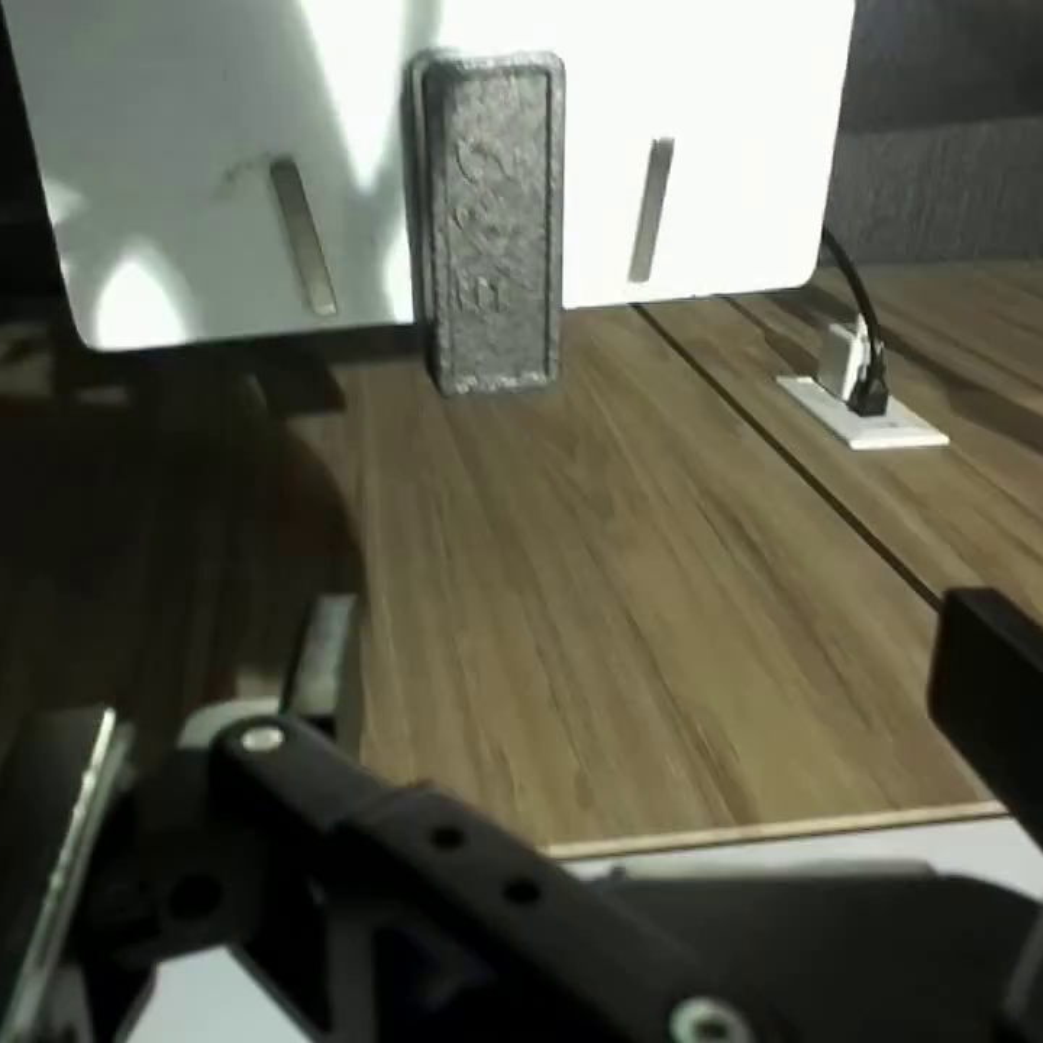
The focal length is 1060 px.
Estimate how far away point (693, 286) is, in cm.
43.2
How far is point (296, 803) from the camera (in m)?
0.101
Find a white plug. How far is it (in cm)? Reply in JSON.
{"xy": [839, 358], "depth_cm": 87.7}
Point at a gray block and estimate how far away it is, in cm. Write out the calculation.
Location: (491, 225)
Opposite edges: (483, 57), (483, 393)
Apparent size = 393 - 57 = 336 px
Physical size ≈ 12.1 cm
Depth = focal length * physical size / apparent size = 1060 * 12.1 / 336 = 38.2 cm
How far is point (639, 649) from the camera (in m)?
0.602
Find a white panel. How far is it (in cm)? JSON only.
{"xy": [174, 161], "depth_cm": 39.0}
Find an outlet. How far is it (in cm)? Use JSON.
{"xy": [898, 430], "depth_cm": 83.8}
